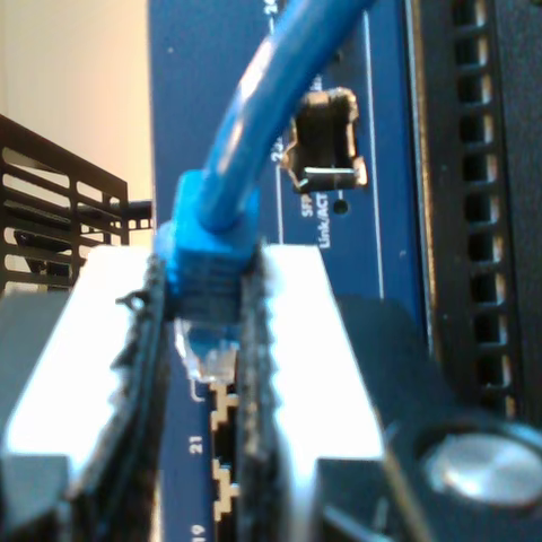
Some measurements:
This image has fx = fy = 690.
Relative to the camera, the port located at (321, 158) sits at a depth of 11.3 cm.
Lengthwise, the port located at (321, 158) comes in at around 1.7 cm.
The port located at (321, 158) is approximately 1.1 cm in width.
